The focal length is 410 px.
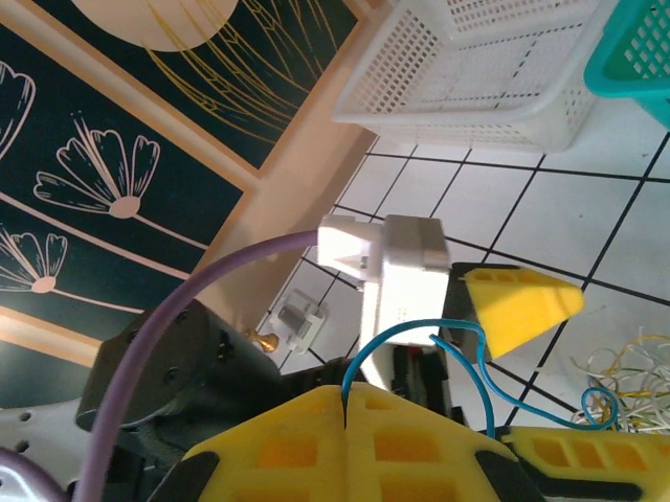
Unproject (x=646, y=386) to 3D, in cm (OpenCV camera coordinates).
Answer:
(21.3, 9.0, 28.0)

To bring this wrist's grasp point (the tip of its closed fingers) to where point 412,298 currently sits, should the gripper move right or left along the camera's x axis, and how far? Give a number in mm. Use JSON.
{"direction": "right", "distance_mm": 27}

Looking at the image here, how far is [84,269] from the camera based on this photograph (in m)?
0.579

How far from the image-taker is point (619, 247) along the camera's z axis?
0.335 m

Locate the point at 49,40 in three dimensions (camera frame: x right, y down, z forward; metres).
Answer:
(-0.346, -0.261, 0.497)

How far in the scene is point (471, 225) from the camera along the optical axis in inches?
17.83

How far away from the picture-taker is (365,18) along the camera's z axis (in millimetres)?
702

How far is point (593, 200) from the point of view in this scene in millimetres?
370

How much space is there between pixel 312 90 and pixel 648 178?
0.501 m

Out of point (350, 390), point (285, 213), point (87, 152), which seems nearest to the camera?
point (350, 390)

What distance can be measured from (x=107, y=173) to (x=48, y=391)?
0.331 metres

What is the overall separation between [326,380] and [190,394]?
0.080 m

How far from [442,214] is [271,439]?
0.450m

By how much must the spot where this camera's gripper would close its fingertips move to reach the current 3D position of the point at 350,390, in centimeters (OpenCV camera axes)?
(0.1, -0.6, -0.8)

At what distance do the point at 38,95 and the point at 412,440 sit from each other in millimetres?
620

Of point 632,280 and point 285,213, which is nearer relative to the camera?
point 632,280

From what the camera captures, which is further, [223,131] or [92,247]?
[223,131]

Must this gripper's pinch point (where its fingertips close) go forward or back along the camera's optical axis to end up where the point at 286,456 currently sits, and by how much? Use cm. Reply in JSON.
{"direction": "back", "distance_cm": 2.2}

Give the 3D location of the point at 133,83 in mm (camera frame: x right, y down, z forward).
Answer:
(-272, -233, 554)

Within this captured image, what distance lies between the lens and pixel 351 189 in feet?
2.162

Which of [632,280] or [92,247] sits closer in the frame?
[632,280]

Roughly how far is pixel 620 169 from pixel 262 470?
0.418 m

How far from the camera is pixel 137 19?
53.8 cm

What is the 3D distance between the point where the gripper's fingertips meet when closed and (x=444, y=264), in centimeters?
7.2

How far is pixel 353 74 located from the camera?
60.6 cm

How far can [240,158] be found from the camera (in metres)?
0.653

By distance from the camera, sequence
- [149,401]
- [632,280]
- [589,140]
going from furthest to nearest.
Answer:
[589,140]
[632,280]
[149,401]
